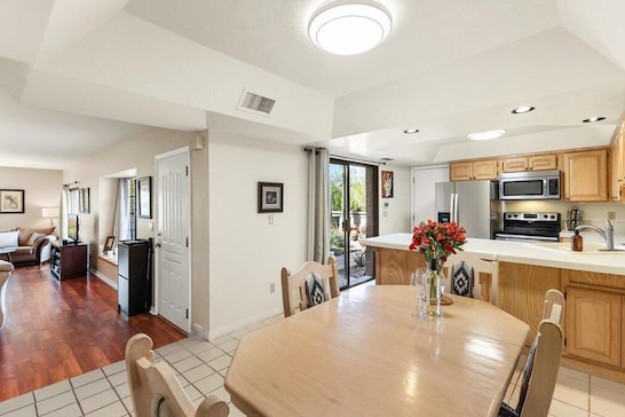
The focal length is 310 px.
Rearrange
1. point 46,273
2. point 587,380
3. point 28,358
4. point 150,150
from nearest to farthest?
1. point 587,380
2. point 28,358
3. point 150,150
4. point 46,273

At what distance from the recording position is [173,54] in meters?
2.08

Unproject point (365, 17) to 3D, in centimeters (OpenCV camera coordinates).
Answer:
(29, -103, 161)

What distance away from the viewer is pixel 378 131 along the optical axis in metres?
3.00

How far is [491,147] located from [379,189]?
6.11ft

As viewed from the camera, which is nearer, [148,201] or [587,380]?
[587,380]

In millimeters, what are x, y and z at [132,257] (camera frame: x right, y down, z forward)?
(-2198, 592, 3849)

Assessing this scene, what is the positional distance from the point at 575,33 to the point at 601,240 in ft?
13.0

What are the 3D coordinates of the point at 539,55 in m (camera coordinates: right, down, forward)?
(1.51, -1.02, 1.95)

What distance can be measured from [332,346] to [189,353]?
2.12m

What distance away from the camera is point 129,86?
201cm

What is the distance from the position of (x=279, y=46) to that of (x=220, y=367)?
259 centimetres

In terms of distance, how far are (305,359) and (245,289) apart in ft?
7.69

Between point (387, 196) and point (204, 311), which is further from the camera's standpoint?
point (387, 196)

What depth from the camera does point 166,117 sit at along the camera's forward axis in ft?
8.49

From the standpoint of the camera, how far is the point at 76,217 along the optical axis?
21.2 feet

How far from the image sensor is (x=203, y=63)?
87.7 inches

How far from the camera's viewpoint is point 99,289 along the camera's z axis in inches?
204

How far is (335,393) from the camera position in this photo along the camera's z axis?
1.00 m

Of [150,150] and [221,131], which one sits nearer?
[221,131]

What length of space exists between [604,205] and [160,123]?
5.54 meters

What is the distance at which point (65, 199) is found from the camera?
827 cm

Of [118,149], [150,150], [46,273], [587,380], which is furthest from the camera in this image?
[46,273]
